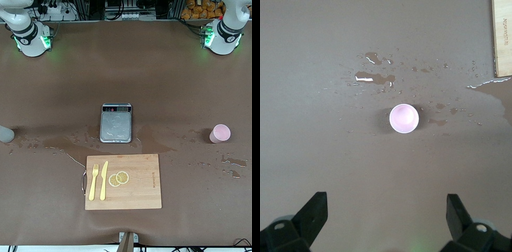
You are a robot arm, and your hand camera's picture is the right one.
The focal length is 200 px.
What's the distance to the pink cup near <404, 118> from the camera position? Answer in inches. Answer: Approximately 22.9 inches
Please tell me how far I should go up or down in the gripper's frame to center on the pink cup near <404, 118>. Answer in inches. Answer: Up: 2.1 inches
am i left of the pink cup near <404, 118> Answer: Yes
